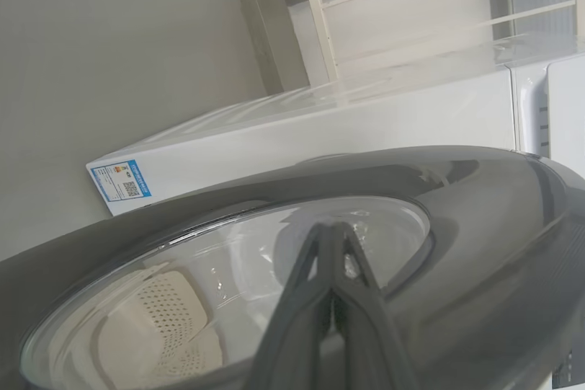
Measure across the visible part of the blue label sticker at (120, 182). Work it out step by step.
Real size: about 6.3 cm
Endpoints: (116, 162), (124, 199)
Apparent size = sqrt((124 - 116)^2 + (199 - 162)^2) = 38 px
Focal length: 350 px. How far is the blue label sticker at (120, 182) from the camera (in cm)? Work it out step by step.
Distance = focal length * real size / apparent size = 350 * 6.3 / 38 = 58.0 cm
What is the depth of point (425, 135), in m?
0.411
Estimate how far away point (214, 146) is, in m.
0.510
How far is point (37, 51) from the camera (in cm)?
52.7
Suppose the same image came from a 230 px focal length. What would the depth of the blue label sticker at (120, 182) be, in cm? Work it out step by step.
Distance = focal length * real size / apparent size = 230 * 6.3 / 38 = 38.1 cm
